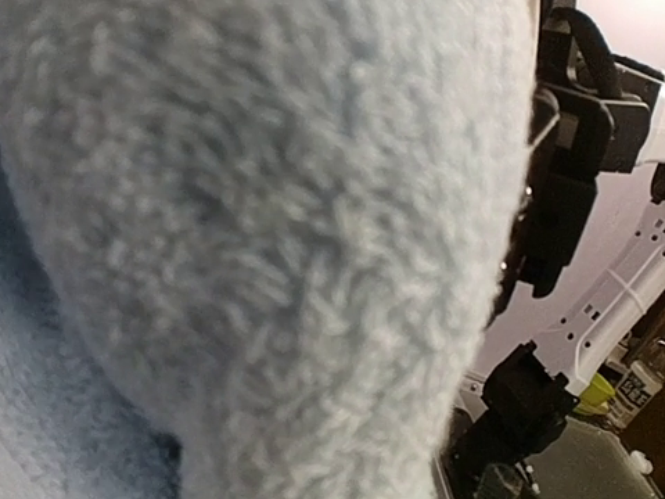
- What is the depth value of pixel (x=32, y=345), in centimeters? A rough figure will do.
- 5 centimeters
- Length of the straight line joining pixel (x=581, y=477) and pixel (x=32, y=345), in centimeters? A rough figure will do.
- 72 centimeters
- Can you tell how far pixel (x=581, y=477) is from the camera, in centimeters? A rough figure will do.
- 55 centimeters
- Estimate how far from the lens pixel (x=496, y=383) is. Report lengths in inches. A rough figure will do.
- 17 inches
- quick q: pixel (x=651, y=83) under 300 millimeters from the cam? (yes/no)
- yes
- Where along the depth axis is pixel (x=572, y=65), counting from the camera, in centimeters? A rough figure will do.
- 19 centimeters
